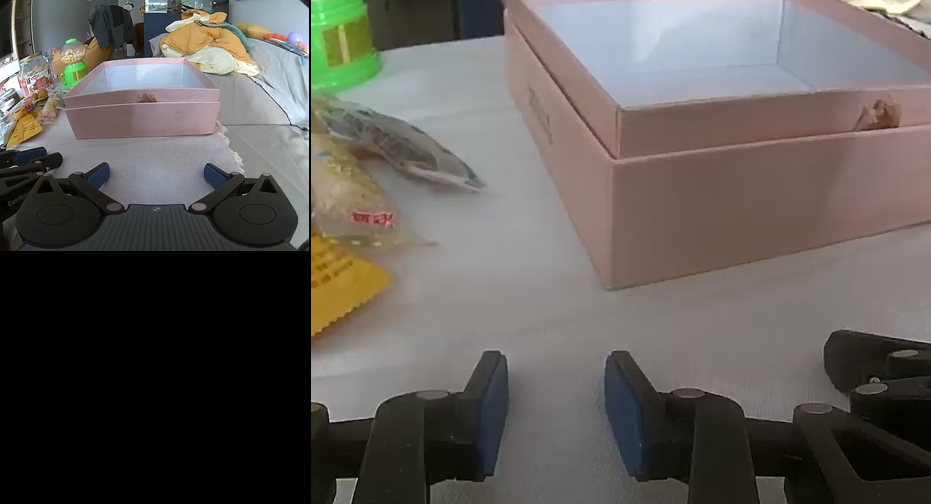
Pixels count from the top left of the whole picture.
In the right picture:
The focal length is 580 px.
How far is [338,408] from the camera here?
0.501ft

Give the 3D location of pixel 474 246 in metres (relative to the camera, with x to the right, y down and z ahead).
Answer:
(-0.056, -0.002, 0.219)

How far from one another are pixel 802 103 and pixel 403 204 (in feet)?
0.548

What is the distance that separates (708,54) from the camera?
0.388m

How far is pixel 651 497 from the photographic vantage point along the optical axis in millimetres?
140

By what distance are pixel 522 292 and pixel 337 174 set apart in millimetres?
90

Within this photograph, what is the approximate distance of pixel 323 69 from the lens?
1.121 feet

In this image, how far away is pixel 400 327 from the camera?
0.600 feet

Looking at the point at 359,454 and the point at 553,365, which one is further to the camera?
the point at 553,365

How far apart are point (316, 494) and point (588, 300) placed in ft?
0.436

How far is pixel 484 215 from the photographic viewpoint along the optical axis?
0.777 feet

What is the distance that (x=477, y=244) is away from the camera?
222mm

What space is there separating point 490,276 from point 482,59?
0.248 m

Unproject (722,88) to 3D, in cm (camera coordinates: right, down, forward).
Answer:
(6.6, -10.3, 35.7)

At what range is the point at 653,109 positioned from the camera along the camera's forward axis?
17.1 centimetres

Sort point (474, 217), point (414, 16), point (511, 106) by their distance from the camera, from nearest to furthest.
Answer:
point (474, 217), point (511, 106), point (414, 16)
